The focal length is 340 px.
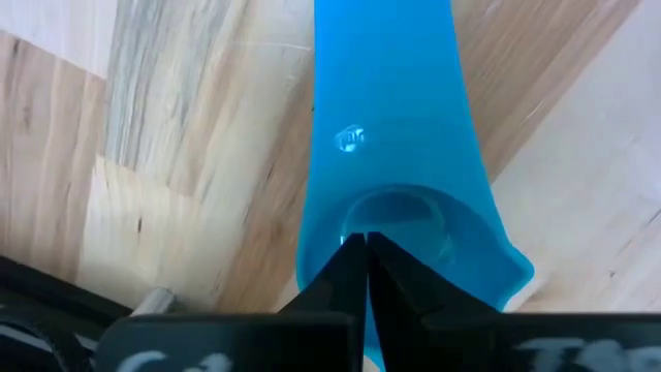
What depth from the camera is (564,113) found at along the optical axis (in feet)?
0.328

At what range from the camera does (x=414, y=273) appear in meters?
0.075

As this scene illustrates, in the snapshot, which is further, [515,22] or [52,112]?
[52,112]

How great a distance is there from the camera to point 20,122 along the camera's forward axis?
0.114 meters

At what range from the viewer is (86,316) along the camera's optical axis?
14.2cm

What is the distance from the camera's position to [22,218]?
129 millimetres

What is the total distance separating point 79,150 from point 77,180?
0.041 feet

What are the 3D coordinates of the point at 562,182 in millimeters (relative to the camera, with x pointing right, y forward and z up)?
(75, 108, 2)

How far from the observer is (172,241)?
13.3cm

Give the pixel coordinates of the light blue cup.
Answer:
(387, 155)

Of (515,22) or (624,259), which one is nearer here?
(515,22)

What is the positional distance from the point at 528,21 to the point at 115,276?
0.584 feet

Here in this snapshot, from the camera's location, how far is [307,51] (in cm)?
9.9

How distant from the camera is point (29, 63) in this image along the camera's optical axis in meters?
0.106

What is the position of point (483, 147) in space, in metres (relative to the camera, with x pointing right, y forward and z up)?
(0.048, 0.107, 0.013)

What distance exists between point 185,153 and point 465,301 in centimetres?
9.8

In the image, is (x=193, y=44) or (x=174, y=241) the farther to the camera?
(x=174, y=241)
